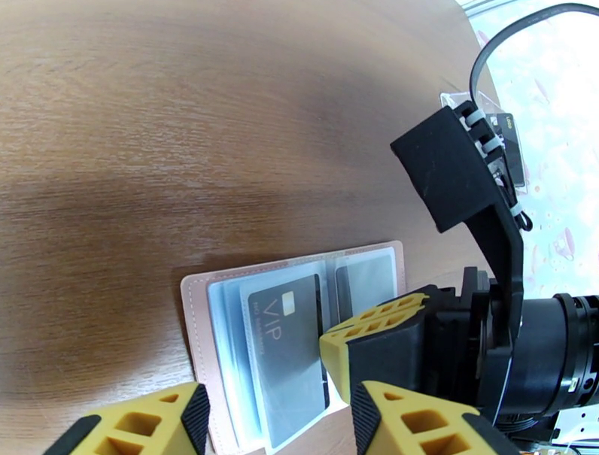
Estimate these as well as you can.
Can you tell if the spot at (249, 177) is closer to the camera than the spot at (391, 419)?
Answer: no
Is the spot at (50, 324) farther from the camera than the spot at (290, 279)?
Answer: no
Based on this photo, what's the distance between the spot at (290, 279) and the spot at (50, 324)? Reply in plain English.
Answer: Around 4.8 in.
